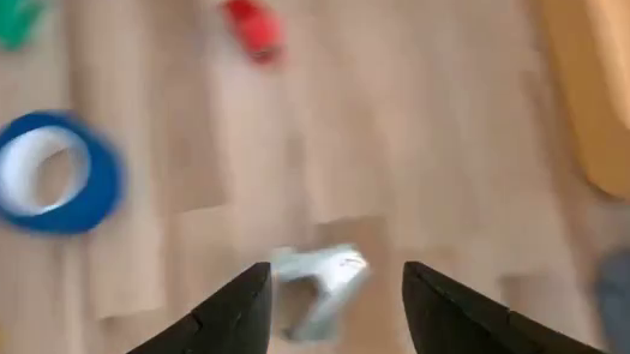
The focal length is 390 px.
* **L/R of the blue tape roll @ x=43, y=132 w.r.t. gripper:** Left.
* **camera range to the blue tape roll:** 20.4 centimeters.
